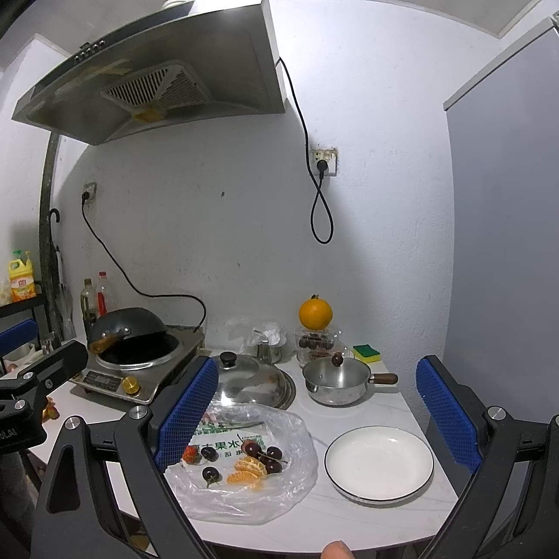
- the whole orange, width
[A] 0.154 meters [B] 0.055 meters [C] 0.032 meters [D] 0.092 meters
- [D]
- Checking: how far is the fridge from my camera right now?
[A] 0.601 meters [B] 0.346 meters [C] 0.199 meters [D] 1.045 meters
- [B]
- What depth would a depth sensor at the camera report for the induction cooker?
[A] 0.584 meters [B] 0.294 meters [C] 1.159 meters
- [A]
- Which one is farther, camera-wise: the whole orange or the empty white plate?
[A] the empty white plate [B] the whole orange
- [B]
